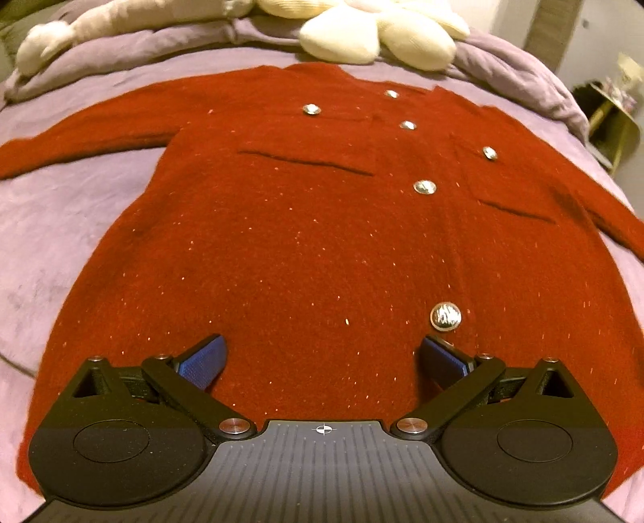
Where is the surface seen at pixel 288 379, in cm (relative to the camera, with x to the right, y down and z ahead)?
(-1.6, 5.4, 13.5)

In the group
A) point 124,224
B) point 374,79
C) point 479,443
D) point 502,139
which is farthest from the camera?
point 374,79

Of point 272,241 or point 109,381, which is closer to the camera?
point 109,381

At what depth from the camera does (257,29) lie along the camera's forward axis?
1.588 ft

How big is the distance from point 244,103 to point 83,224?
21.4cm

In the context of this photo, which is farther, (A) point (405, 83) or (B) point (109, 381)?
(A) point (405, 83)

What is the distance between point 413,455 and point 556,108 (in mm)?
865

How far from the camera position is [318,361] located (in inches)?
5.57

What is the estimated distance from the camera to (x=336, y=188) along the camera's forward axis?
0.218 meters

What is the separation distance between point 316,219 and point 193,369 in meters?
0.126

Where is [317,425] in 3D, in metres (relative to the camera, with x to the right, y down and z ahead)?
(-0.001, 0.037, 0.063)

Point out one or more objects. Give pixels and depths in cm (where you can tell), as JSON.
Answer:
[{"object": "rumpled lilac duvet", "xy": [120, 44]}, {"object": "lowest button", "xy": [446, 316], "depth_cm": 16.0}, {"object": "red knit cardigan", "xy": [305, 225], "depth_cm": 19.2}, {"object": "lilac bedspread", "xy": [60, 225]}]

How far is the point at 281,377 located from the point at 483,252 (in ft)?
0.541

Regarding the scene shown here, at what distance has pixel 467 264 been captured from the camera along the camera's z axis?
0.623 ft

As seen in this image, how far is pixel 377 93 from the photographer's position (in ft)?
1.185

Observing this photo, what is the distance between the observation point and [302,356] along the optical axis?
0.143 m

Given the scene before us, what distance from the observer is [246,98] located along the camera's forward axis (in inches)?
12.03

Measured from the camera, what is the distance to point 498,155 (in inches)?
12.09
